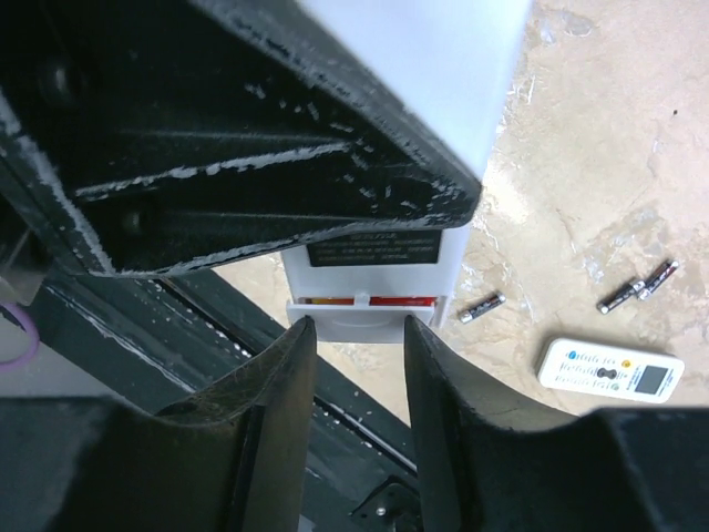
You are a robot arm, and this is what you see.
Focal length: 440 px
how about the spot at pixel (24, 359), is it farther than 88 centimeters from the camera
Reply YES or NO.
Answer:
NO
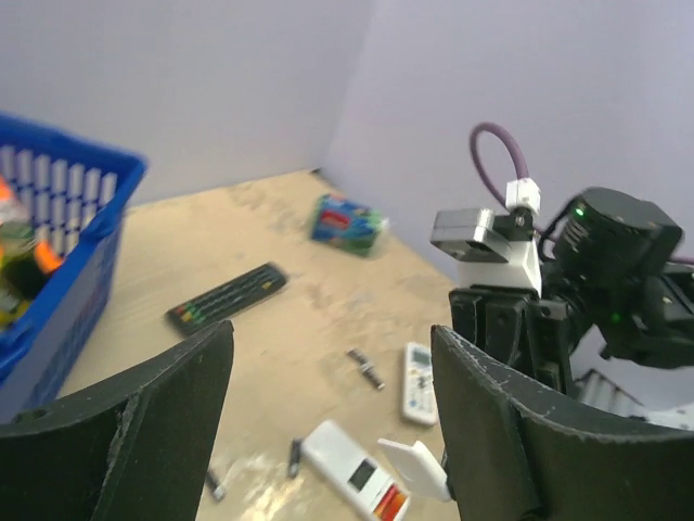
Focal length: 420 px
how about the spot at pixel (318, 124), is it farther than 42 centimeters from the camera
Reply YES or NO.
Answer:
YES
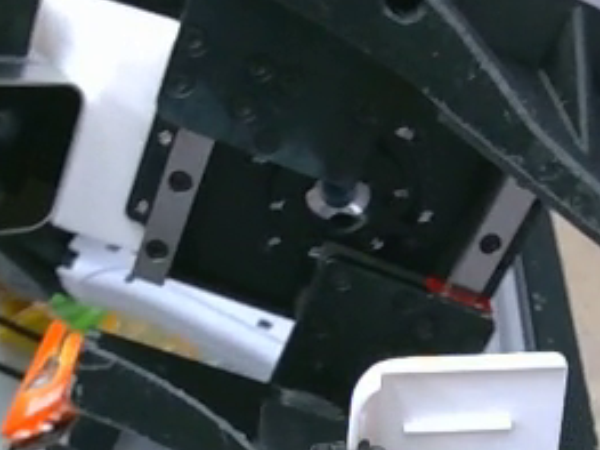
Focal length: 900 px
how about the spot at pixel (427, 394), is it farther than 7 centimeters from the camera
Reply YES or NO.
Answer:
YES
